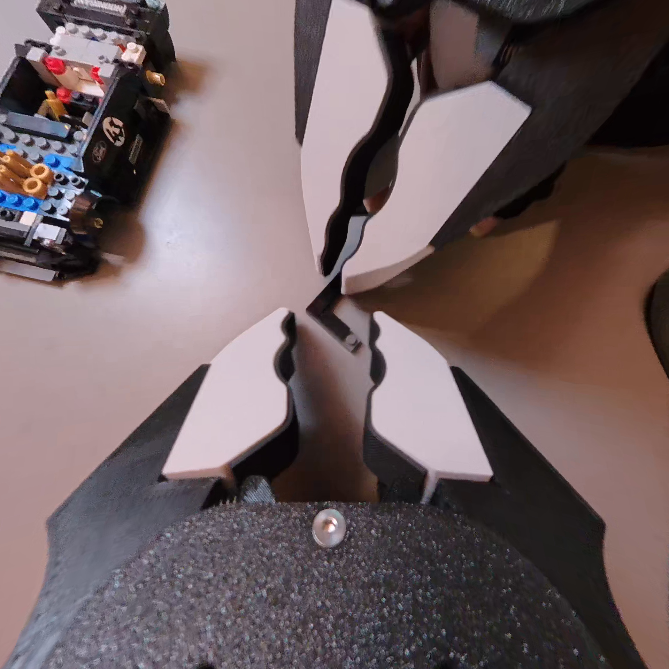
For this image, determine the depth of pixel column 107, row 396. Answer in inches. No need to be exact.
Its depth is about 5 inches.
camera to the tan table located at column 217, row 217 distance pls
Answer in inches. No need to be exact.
It's roughly 6 inches from the lens.
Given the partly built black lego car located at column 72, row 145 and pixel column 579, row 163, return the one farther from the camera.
Pixel column 579, row 163 is the more distant one.
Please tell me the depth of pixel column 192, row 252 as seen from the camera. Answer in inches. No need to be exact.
Pixel column 192, row 252 sits about 6 inches away.
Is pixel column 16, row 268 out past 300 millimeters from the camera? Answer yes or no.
no
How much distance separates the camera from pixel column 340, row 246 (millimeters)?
Pixel column 340, row 246 sits about 135 millimeters away.
